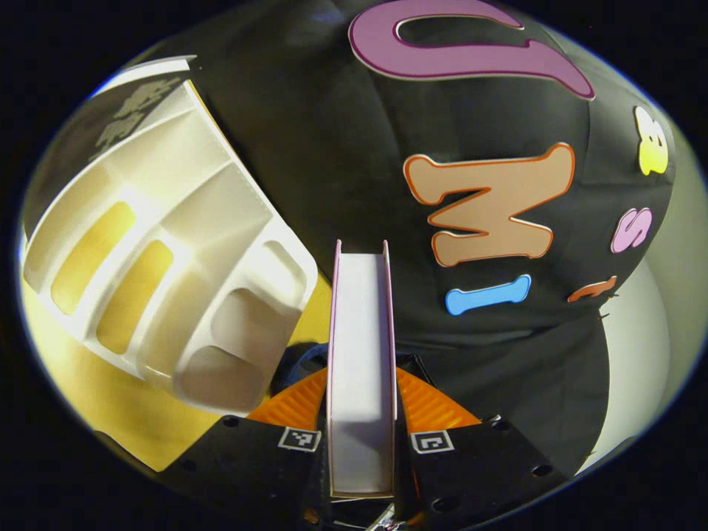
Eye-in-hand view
Question: depth of the white bookshelf located at (168,273)
a) 52.2 centimetres
b) 27.1 centimetres
Answer: b

Question: For this image, determine the depth of the book located at (361,353).
a) 11.1 centimetres
b) 19.4 centimetres
c) 6.3 centimetres
Answer: a

Question: Depth to point (501,141), please.
a) 27.0 centimetres
b) 18.8 centimetres
Answer: a

Question: camera distance: point (319,403) less than point (300,200)?
a) Yes
b) No
Answer: a

Question: quick check: point (476,310) or point (510,355) closer to cam?
a) point (476,310)
b) point (510,355)
Answer: a

Question: Estimate the real-world distance between the white bookshelf located at (168,273) and point (447,304).
a) 37.1 centimetres
b) 72.0 centimetres
Answer: b

Question: How far away does point (447,304) sit from the point where this was shot?
a) 43.9 centimetres
b) 109.5 centimetres
c) 173.0 centimetres
d) 69.3 centimetres
Answer: d

Question: camera to point (446,341) distance pls
a) 139.9 centimetres
b) 92.0 centimetres
c) 60.6 centimetres
d) 39.9 centimetres
Answer: b

